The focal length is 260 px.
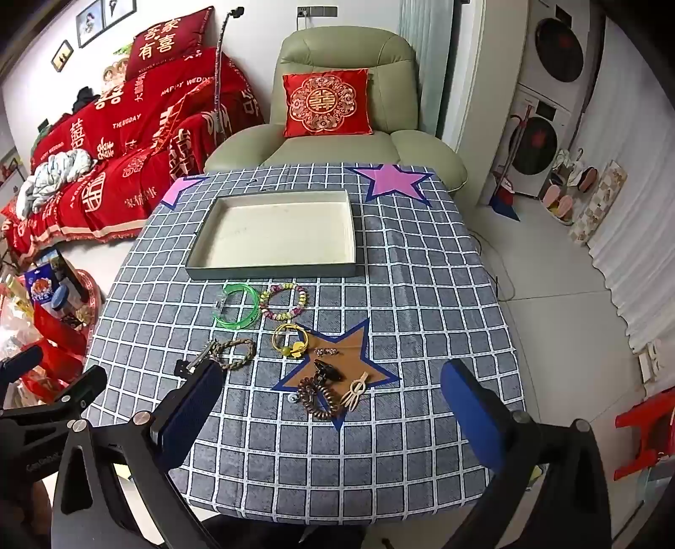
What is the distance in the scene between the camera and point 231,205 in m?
0.53

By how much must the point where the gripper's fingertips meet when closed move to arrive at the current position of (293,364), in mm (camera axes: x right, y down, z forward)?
(-51, 65, 206)

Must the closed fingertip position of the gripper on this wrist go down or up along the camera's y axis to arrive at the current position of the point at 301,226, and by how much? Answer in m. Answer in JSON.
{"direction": "up", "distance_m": 0.155}

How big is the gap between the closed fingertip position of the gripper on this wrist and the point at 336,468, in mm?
219

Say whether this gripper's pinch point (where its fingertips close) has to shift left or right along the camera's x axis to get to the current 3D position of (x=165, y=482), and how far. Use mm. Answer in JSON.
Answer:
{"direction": "left", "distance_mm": 44}

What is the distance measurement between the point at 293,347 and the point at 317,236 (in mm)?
219

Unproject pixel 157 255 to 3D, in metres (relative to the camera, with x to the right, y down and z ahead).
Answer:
(-0.365, -0.071, 0.459)

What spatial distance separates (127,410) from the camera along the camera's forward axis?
0.906ft

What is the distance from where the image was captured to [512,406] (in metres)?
0.28

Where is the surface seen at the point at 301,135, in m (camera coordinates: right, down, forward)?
(-0.132, -0.694, 1.026)

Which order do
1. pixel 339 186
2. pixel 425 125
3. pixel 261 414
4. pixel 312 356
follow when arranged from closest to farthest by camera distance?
pixel 261 414 → pixel 312 356 → pixel 339 186 → pixel 425 125

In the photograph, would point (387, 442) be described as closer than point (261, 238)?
Yes

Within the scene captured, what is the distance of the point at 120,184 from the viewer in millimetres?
957

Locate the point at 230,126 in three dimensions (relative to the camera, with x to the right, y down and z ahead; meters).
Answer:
(-0.540, -0.878, 1.132)

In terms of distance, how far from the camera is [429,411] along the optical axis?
29.3 cm

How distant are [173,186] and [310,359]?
65.0 cm

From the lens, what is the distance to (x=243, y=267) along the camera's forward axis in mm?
391

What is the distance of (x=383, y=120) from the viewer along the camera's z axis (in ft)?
3.50

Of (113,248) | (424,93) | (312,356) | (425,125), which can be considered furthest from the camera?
(113,248)

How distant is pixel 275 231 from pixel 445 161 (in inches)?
26.80

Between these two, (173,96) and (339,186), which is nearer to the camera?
(339,186)

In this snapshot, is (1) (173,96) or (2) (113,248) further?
(2) (113,248)

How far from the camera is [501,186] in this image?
1309 mm

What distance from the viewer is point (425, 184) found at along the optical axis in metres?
0.59

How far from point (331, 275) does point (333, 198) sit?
203 mm

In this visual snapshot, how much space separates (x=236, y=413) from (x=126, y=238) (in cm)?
165.2

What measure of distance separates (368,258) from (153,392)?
16.42 inches
